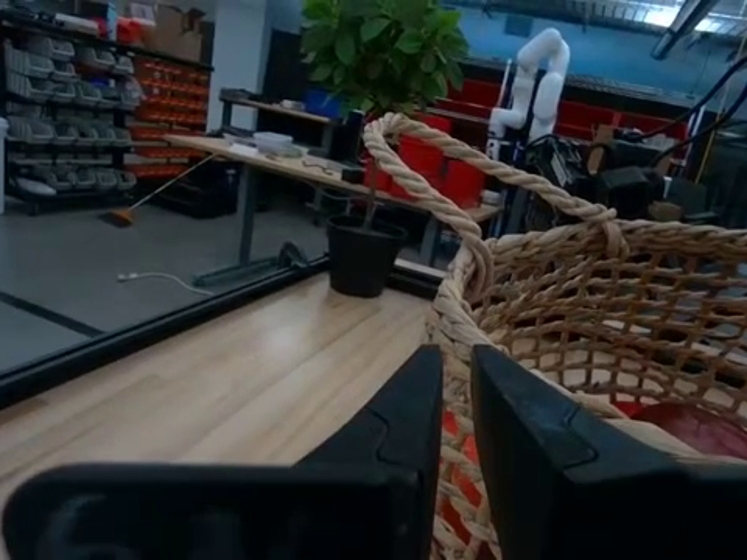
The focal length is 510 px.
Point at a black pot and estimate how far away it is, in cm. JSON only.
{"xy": [363, 249], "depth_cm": 71.3}
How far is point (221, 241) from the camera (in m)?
4.185
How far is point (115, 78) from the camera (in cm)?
425.5
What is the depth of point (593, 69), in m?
5.000
